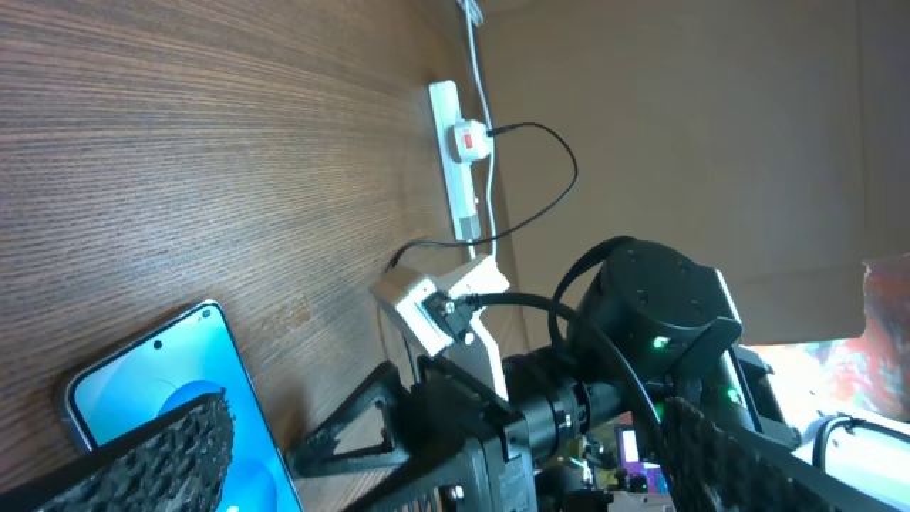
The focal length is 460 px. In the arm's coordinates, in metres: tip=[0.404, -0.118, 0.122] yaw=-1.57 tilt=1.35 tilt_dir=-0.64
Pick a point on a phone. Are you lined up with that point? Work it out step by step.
Phone: pixel (178, 363)
Going straight down, the gripper lands at: (22, 434)
Gap right in the picture ~ 0.040 m
Gap up in the picture ~ 0.030 m
Picture right, in the arm's axes = (cos(yaw), sin(yaw)) = (cos(-1.57), sin(-1.57)) = (0.001, -1.000)
Picture up, in the arm's axes = (-sin(yaw), cos(yaw)) = (1.000, 0.001)
Move = gap right * picture right + gap up * picture up = 0.040 * (0.001, -1.000) + 0.030 * (1.000, 0.001) = (0.030, -0.040) m
New position = tip + move = (0.404, -0.118) + (0.030, -0.040) = (0.434, -0.158) m
Length of the move = sqrt(0.030**2 + (-0.040)**2) = 0.050 m
Lined up (within 0.02 m)? 0.050 >= 0.02, so no
